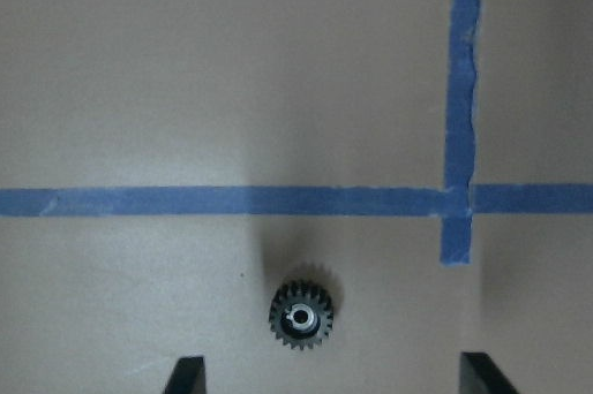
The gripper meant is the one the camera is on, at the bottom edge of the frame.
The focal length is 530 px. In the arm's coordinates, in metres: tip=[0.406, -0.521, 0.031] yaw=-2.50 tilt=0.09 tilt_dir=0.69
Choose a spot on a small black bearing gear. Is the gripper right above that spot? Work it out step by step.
Small black bearing gear: at (302, 315)
Where the gripper would land: (332, 341)
Offset right in the image ≈ -0.010 m
Offset up in the image ≈ 0.013 m
Image right, in the arm's axes = (cos(yaw), sin(yaw)) = (cos(-2.50), sin(-2.50)) = (-0.801, -0.598)
Image up, in the arm's axes = (-sin(yaw), cos(yaw)) = (0.598, -0.801)
Move = offset right · image right + offset up · image up = -0.010 · (-0.801, -0.598) + 0.013 · (0.598, -0.801) = (0.016, -0.004) m
New position = tip + move = (0.406, -0.521) + (0.016, -0.004) = (0.422, -0.525) m
Distance to move = √(0.016² + (-0.004)²) = 0.016 m
Lined up (within 0.02 m)? 0.016 < 0.02, so yes
